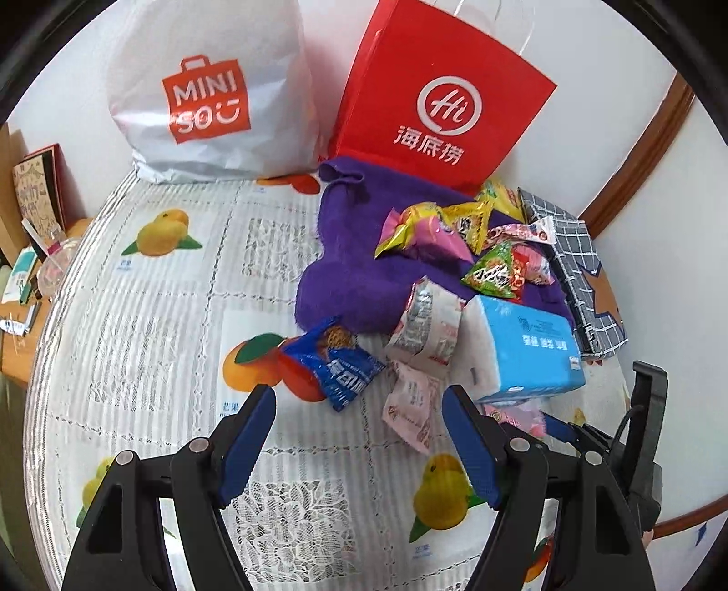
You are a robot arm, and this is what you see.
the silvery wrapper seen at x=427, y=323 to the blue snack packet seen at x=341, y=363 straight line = 0.08 metres
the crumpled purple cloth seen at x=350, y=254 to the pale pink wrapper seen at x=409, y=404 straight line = 0.13 metres
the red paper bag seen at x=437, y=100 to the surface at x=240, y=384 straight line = 0.36 metres
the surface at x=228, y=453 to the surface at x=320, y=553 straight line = 0.13 metres
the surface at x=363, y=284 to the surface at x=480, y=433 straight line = 0.15 metres
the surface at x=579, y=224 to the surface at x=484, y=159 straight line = 0.34 metres
